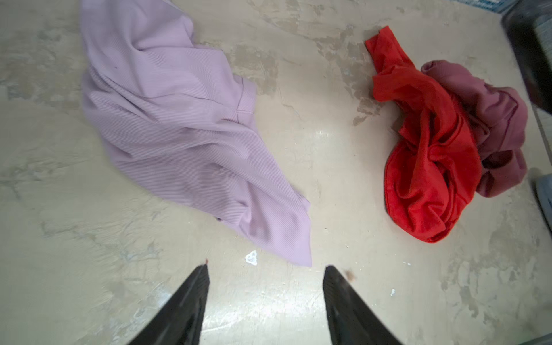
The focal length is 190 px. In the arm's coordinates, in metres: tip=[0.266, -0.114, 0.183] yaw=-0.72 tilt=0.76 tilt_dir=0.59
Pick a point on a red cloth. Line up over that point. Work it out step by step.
Red cloth: pixel (434, 163)
Going straight down, the gripper lands at: (232, 243)
Error right in the image ~ 0.311 m
Error up in the image ~ 0.108 m
Image right, in the arm's axes = (cos(yaw), sin(yaw)) = (cos(-0.72), sin(-0.72)) = (0.752, -0.659)
Image up, in the arm's axes = (-sin(yaw), cos(yaw)) = (0.659, 0.752)
Move = error right * image right + error up * image up = 0.311 * (0.752, -0.659) + 0.108 * (0.659, 0.752) = (0.305, -0.124) m
Goal = tip + move = (0.266, -0.114) + (0.305, -0.124) = (0.571, -0.238) m
Length of the move = sqrt(0.305**2 + (-0.124)**2) = 0.329 m
Lined up before the move (within 0.02 m)? 0.329 >= 0.02, so no
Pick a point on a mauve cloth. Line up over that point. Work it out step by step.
Mauve cloth: pixel (167, 104)
Going straight down, the gripper lands at: (232, 243)
Error right in the image ~ -0.086 m
Error up in the image ~ 0.151 m
Image right, in the arm's axes = (cos(yaw), sin(yaw)) = (cos(-0.72), sin(-0.72)) = (0.752, -0.659)
Image up, in the arm's axes = (-sin(yaw), cos(yaw)) = (0.659, 0.752)
Move = error right * image right + error up * image up = -0.086 * (0.752, -0.659) + 0.151 * (0.659, 0.752) = (0.035, 0.170) m
Goal = tip + move = (0.266, -0.114) + (0.035, 0.170) = (0.301, 0.056) m
Length of the move = sqrt(0.035**2 + 0.170**2) = 0.174 m
Lined up before the move (within 0.02 m)? 0.174 >= 0.02, so no
